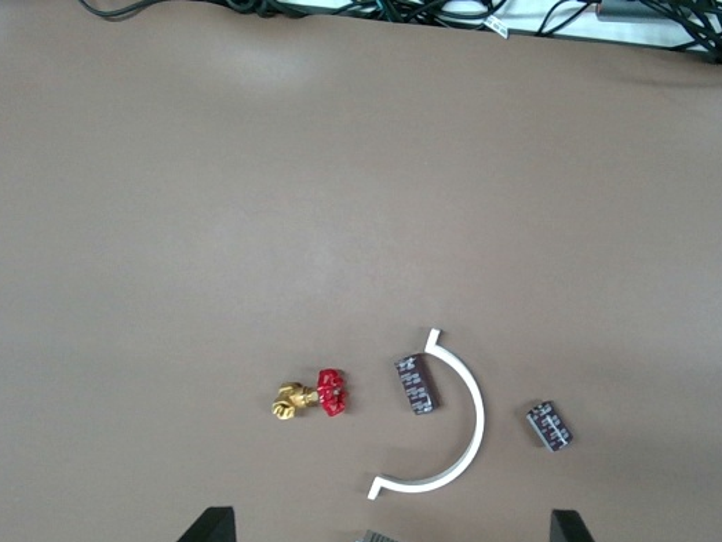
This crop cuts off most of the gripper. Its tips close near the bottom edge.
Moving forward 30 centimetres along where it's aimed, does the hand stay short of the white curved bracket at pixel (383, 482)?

Yes

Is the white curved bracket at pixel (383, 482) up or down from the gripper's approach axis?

Down

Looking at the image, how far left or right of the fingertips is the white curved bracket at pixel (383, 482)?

0.036 metres left

